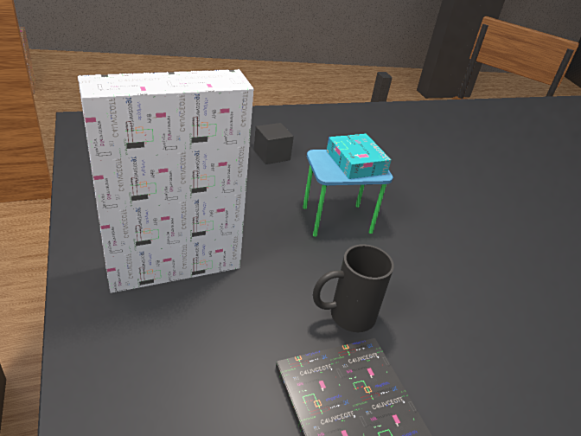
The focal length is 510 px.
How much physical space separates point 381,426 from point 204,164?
37.7 cm

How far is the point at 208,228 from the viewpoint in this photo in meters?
0.703

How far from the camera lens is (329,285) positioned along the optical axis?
0.768 metres

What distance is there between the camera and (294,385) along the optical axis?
611 mm

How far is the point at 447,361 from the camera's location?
0.682 metres

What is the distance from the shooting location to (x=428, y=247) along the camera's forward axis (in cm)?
86.9

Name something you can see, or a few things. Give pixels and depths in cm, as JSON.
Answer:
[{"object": "box", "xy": [358, 156], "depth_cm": 79.7}, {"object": "block", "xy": [273, 143], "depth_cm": 99.2}, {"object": "mug", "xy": [357, 289], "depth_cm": 65.4}]

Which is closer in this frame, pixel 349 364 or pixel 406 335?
pixel 349 364

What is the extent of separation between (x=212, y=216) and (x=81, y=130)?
1.644ft

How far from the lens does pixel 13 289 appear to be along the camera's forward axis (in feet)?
5.976

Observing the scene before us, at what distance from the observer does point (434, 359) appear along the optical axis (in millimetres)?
681

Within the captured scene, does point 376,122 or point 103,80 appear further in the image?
point 376,122

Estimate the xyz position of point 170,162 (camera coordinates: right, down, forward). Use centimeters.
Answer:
(-14.5, -6.7, 61.5)

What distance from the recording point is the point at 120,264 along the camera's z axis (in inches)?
26.87

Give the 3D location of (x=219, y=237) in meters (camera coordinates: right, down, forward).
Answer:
(-0.101, 0.028, 0.720)

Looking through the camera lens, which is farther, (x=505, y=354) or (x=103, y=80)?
(x=505, y=354)

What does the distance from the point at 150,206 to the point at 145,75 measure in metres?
0.160

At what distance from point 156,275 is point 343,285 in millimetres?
266
